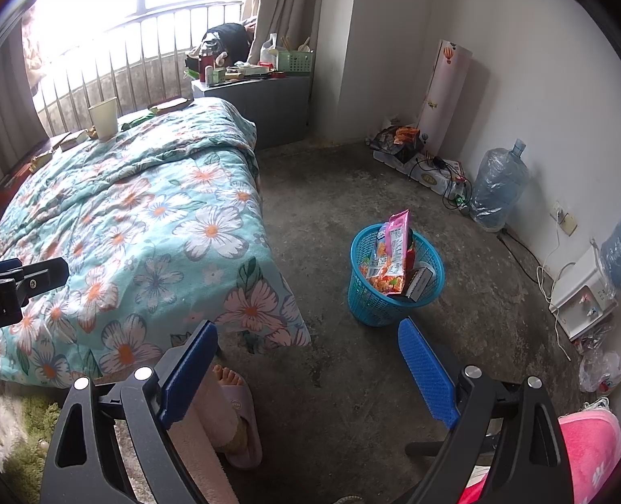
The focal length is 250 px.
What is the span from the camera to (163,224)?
0.22 metres

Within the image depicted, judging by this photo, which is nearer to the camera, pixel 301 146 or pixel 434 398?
pixel 434 398

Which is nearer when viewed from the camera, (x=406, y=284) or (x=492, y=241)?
(x=406, y=284)

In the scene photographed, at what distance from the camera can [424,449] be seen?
409 millimetres

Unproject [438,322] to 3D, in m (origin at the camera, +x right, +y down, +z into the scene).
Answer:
(0.423, 0.231, 0.722)

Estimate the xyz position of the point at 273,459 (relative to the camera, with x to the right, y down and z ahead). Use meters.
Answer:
(-0.088, 0.508, 0.448)

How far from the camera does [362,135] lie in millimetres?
1429

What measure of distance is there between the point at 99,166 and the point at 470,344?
3.551ft

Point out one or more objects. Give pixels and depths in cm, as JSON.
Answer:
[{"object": "blue basket", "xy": [392, 308], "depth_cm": 55.1}]

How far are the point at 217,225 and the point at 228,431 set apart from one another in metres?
0.35

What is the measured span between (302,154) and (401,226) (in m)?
0.90

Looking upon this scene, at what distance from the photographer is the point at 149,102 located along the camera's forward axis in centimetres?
164.7

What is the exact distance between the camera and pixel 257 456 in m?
0.42

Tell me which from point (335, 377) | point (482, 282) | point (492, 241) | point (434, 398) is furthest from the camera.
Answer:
point (492, 241)

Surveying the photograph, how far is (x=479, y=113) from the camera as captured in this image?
1001mm

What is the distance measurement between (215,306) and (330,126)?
1371mm

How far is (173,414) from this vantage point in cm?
5.9

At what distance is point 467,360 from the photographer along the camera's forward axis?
0.64 meters
